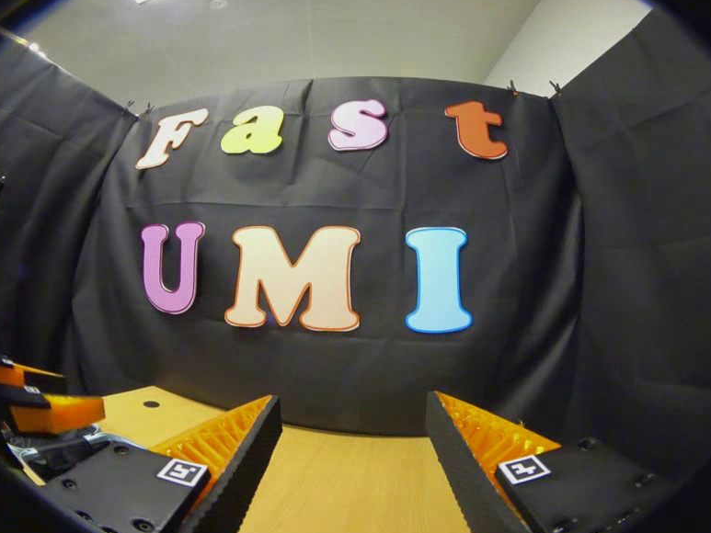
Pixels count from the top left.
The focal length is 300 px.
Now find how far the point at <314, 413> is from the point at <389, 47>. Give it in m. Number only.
2.604
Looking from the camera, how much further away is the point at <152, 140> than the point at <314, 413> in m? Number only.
0.225
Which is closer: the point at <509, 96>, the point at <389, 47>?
point at <509, 96>
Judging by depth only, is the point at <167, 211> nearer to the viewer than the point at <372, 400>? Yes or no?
no
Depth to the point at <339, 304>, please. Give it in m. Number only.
0.756
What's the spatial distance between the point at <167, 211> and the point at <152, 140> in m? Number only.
0.492
